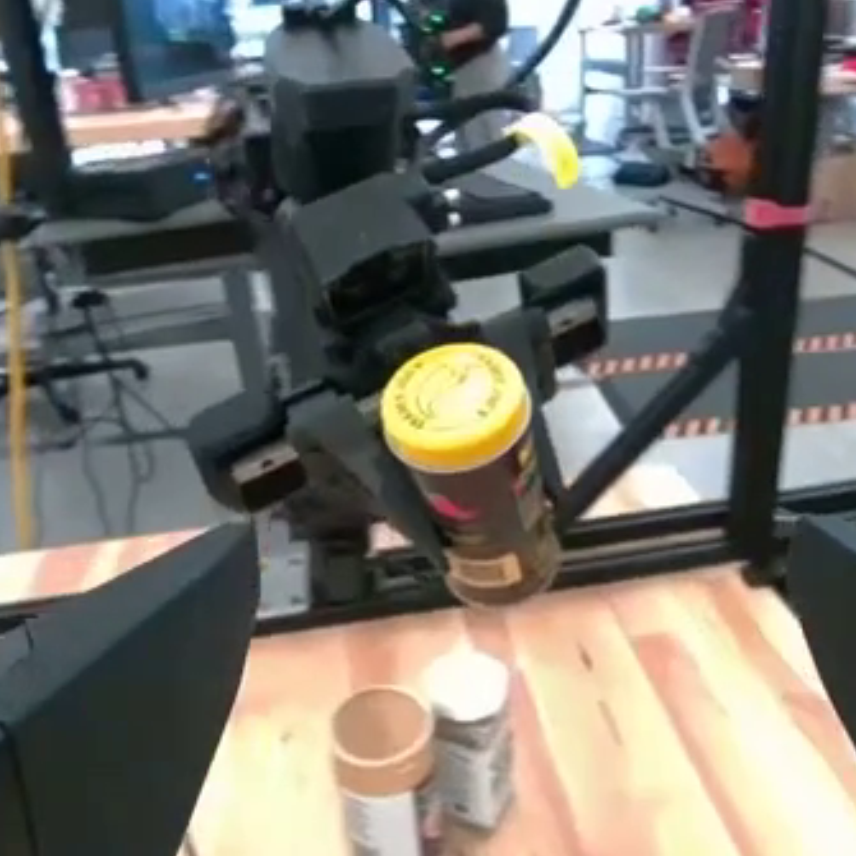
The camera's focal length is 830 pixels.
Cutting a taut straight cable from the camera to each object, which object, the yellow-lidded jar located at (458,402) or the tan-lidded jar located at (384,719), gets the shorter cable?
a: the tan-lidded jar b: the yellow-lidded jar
b
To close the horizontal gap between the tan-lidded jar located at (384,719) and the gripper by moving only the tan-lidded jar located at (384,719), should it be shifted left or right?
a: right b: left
a
